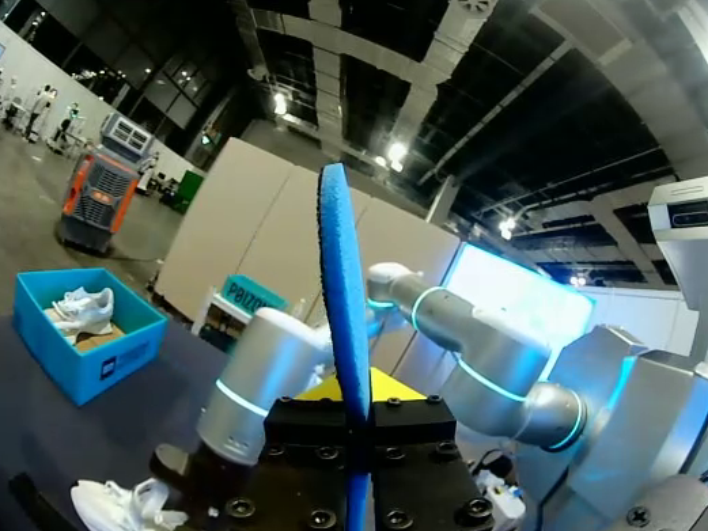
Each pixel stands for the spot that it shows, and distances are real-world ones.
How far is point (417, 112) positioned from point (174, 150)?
5834 millimetres

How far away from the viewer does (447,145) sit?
548.5 cm

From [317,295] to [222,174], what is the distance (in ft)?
4.848

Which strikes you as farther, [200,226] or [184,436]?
[200,226]

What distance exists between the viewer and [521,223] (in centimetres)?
631.1

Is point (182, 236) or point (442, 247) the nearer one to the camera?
point (442, 247)

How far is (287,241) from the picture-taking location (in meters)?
2.370

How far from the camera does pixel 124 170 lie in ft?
7.160

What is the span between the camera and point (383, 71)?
13.981 feet

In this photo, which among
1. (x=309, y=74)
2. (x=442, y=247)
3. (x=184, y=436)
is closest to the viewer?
(x=184, y=436)

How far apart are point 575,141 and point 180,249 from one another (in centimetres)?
566.6

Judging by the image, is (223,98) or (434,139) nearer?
(434,139)

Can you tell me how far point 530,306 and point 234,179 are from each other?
265.0 cm

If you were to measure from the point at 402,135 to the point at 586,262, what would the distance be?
5596 millimetres

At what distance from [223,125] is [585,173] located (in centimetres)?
847.0

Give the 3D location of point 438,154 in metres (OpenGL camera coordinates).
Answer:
(1.871, 2.486, -5.887)

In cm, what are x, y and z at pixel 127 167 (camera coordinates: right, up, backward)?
(-245.5, 102.8, -224.2)

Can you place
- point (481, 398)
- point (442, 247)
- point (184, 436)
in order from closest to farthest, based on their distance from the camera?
point (481, 398) → point (184, 436) → point (442, 247)

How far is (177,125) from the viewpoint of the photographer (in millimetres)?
5552

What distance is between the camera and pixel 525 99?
10.831 feet

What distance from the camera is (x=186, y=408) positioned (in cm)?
57.8

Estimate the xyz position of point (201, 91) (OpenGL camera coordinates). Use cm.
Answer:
(-395.8, 442.2, -562.8)

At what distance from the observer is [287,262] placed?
2.354 meters
